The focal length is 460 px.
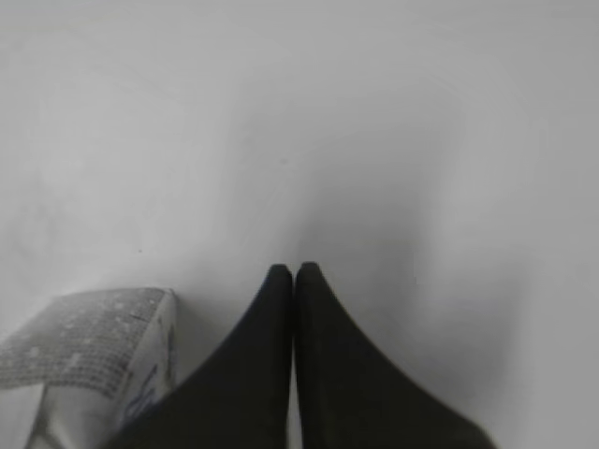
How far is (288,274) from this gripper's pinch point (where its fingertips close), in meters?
0.013

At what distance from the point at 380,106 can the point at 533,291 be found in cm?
10.0

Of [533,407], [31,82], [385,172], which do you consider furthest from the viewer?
[533,407]

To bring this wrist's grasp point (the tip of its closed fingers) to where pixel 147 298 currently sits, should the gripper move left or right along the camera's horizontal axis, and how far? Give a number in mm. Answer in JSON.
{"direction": "left", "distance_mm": 51}

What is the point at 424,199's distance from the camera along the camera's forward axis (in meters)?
0.178

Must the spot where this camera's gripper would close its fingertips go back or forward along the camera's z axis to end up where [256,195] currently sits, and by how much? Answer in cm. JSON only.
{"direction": "forward", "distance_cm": 4.4}

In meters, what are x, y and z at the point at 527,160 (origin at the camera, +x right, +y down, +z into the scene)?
(0.090, -0.019, 0.184)

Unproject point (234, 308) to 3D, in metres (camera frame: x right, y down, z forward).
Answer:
(-0.024, 0.037, 0.167)

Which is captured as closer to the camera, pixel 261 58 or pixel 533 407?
pixel 261 58

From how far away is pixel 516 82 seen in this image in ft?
0.592

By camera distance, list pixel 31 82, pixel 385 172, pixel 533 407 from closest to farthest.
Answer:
pixel 31 82 < pixel 385 172 < pixel 533 407

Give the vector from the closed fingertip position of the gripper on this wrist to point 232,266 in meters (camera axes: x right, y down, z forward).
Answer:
(-0.024, -0.004, 0.044)

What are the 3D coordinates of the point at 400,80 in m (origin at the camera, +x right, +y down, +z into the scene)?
(0.037, -0.047, 0.172)

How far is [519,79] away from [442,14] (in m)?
0.040

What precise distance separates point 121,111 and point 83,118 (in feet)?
0.039

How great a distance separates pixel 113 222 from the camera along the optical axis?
0.156 metres

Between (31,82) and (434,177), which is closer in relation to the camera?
(31,82)

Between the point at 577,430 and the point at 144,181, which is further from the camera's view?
the point at 577,430

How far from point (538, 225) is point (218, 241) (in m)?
0.128

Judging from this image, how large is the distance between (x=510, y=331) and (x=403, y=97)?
0.344ft

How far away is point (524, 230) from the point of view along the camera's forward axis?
0.613 ft

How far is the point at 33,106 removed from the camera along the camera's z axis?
149 millimetres

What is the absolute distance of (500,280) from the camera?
7.36 inches

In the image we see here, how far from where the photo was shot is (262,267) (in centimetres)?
16.8

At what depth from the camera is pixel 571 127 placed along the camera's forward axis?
0.187 metres

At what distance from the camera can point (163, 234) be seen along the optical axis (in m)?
0.160

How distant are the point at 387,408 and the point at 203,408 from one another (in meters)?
0.025
